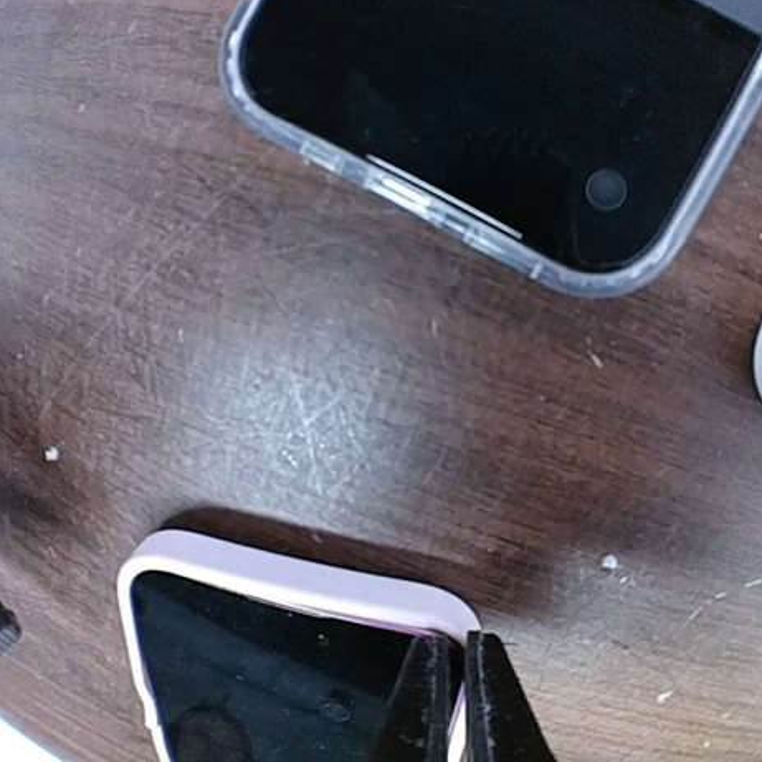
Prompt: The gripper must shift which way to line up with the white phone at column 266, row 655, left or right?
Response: Left.

